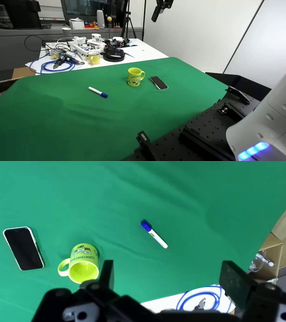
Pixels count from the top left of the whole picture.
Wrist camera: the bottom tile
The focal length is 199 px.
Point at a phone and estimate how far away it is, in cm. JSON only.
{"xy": [24, 248], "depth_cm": 59.5}
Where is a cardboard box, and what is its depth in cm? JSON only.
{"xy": [273, 256], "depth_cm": 137.0}
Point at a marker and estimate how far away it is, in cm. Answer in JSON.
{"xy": [154, 234], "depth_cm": 63.9}
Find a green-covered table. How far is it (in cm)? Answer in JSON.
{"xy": [227, 194], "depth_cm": 62.7}
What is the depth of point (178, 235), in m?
0.677
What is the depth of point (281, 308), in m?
0.111
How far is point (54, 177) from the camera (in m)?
0.507
